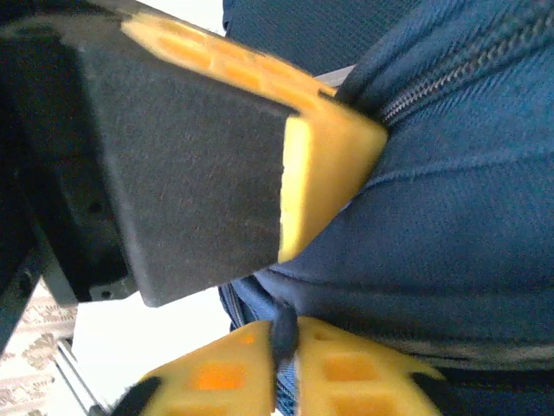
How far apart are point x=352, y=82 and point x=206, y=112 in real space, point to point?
4.6 centimetres.
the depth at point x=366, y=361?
7.0 centimetres.
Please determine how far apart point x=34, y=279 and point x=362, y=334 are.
7.8 centimetres.
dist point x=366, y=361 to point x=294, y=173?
4.2 centimetres.
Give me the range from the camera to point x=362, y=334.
8.5 centimetres.
